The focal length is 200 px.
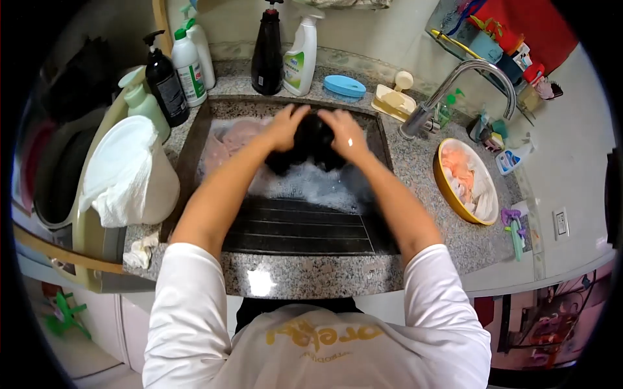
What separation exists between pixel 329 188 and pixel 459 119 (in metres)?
0.635

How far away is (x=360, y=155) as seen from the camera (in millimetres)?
382

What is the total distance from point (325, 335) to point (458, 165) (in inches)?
23.05

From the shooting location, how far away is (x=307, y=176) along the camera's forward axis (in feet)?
1.712

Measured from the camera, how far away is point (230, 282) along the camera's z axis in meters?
0.296

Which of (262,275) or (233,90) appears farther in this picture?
(233,90)

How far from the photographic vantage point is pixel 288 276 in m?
0.322

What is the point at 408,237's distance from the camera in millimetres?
290

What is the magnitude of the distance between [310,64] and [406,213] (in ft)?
1.267

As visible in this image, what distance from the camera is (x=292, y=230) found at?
1.377 ft

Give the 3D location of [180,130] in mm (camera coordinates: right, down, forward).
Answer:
(-331, -162, 381)

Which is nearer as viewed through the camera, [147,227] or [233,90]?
[147,227]

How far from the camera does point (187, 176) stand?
1.392 ft

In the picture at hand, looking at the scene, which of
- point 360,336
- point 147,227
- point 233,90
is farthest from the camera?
point 233,90

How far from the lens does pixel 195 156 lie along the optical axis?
1.506 feet

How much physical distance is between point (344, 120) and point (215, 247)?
0.351m

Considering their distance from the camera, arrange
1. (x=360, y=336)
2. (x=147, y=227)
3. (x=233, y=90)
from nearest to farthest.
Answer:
(x=360, y=336) → (x=147, y=227) → (x=233, y=90)

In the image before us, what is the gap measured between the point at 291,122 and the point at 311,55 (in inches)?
6.84

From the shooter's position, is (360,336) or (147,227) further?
(147,227)

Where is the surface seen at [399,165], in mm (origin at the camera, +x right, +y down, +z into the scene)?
(204, -80, 463)

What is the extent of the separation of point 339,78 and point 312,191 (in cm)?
33.2

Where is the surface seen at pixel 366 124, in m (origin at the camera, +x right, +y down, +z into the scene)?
(0.158, -0.233, 0.595)

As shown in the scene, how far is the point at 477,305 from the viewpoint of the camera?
3.742ft
